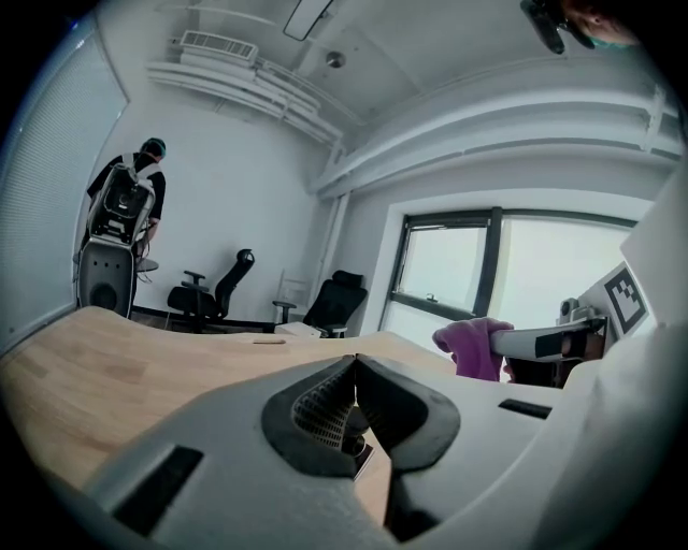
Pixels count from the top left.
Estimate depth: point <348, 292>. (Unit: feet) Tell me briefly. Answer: I'd say 5.2 feet.
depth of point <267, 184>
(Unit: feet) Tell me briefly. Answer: It's about 5.8 feet away.
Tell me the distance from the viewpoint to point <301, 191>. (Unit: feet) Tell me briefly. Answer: I'd estimate 6.7 feet.
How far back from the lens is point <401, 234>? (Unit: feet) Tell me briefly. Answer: Estimated at 5.5 feet.
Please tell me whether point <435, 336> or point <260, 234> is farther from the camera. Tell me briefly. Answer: Farther: point <260, 234>
